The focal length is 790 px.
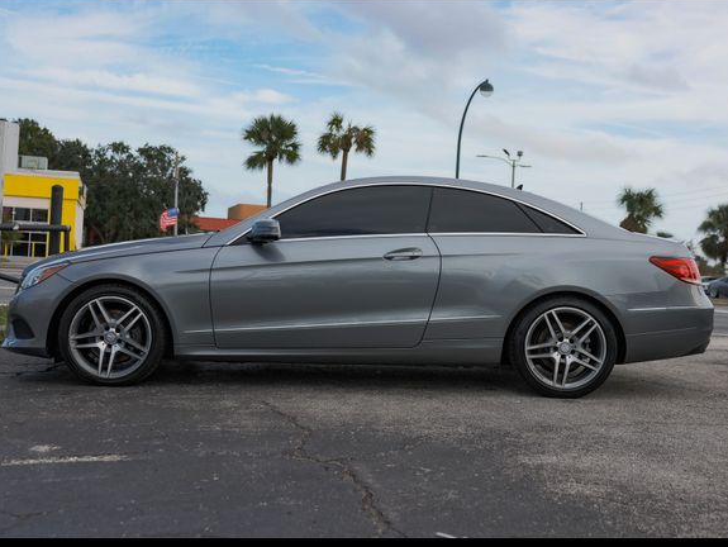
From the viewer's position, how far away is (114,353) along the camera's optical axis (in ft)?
16.9

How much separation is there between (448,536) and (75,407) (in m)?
2.71

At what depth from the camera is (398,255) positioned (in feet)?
17.0

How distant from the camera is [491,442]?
3980 millimetres

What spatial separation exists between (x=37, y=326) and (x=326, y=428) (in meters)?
2.22

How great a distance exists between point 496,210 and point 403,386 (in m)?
1.38

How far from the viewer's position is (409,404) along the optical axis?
16.1ft

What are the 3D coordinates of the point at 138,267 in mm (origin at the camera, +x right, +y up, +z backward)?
(-1466, 37, -5160)

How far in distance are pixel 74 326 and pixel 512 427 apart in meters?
2.86

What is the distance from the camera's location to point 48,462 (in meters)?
3.44

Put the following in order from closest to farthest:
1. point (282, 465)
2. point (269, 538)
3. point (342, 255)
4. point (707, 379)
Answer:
1. point (269, 538)
2. point (282, 465)
3. point (342, 255)
4. point (707, 379)

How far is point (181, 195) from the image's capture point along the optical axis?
66.2 m

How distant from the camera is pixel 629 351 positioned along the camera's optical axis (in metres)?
5.24

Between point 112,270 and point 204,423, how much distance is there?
1471 millimetres

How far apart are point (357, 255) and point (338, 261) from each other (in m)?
0.13

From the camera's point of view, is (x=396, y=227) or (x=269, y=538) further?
(x=396, y=227)

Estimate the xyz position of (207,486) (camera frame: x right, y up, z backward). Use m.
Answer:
(-0.62, -0.84, -3.15)

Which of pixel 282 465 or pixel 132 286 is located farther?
pixel 132 286

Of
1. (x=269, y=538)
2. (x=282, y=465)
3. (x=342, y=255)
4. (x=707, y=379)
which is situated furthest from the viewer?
(x=707, y=379)

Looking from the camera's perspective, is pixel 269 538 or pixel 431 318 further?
pixel 431 318

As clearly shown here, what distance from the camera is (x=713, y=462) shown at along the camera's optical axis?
3.72m

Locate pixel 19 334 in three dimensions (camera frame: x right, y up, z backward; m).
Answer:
(-2.28, -0.41, -5.25)

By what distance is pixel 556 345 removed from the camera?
17.1ft
